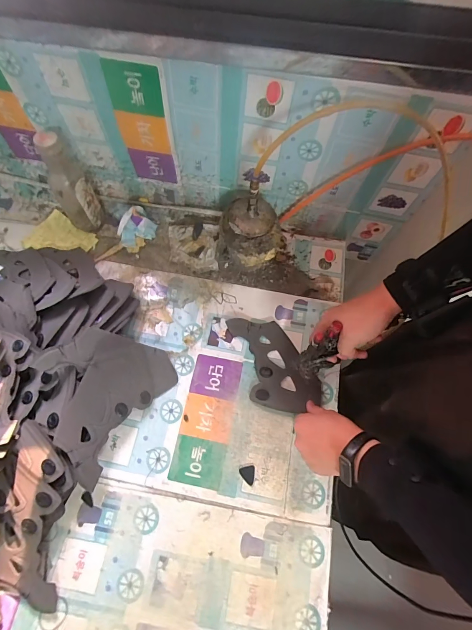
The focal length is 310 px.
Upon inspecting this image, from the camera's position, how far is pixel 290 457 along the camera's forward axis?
531 millimetres

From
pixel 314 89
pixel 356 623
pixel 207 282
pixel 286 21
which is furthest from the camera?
pixel 356 623

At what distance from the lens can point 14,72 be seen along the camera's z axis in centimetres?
50.1

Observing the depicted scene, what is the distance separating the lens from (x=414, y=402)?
0.393 meters

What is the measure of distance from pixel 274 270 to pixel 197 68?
1.175 feet

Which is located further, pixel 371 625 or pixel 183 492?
pixel 371 625

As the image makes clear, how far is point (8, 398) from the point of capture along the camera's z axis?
0.484 meters

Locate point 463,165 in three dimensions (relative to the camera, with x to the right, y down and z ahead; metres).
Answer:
(0.367, -0.241, 0.504)

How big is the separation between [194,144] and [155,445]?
21.00 inches

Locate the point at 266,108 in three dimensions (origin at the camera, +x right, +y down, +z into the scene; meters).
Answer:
(0.047, -0.313, 0.475)

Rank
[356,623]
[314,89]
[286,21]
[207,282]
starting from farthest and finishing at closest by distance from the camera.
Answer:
[356,623], [207,282], [314,89], [286,21]

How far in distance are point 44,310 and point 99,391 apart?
6.84 inches

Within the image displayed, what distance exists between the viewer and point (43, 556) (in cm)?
46.5

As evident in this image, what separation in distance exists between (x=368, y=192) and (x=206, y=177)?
0.312 meters

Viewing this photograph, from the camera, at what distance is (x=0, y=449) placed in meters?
0.431

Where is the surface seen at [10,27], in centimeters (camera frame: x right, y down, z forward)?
(-32.2, -41.0, 44.7)

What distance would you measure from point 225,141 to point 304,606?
739 millimetres

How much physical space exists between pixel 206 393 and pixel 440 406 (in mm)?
358

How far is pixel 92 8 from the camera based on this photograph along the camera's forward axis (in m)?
0.406

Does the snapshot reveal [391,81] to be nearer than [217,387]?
Yes

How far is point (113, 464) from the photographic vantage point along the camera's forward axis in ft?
1.720

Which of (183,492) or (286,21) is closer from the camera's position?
(286,21)

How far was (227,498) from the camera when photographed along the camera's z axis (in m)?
0.507
